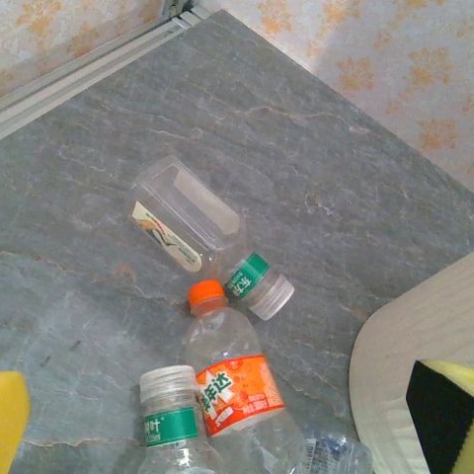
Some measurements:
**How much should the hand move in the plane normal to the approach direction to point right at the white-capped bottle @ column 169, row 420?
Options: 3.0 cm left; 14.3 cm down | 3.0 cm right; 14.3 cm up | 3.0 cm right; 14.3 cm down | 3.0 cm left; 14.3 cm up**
3.0 cm left; 14.3 cm down

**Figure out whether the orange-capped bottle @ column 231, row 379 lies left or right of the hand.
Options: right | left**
right

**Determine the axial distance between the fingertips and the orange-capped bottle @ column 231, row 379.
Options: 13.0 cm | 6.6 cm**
13.0 cm

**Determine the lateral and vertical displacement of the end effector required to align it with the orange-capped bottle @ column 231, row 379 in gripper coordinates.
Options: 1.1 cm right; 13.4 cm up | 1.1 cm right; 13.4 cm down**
1.1 cm right; 13.4 cm down

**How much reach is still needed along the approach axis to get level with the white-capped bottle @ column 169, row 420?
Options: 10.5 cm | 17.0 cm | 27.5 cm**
10.5 cm

